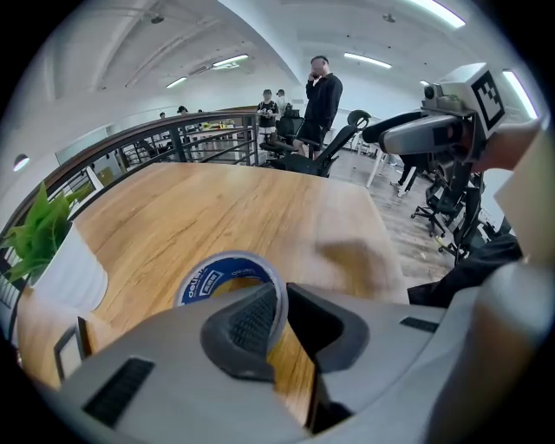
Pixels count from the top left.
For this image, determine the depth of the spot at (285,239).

~18.9 cm

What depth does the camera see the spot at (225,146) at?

~203.3 cm

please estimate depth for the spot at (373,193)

~185.1 cm

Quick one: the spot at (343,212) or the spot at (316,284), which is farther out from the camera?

the spot at (343,212)

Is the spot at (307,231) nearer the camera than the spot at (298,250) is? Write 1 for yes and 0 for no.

0

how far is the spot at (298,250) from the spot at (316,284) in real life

~5.2 cm

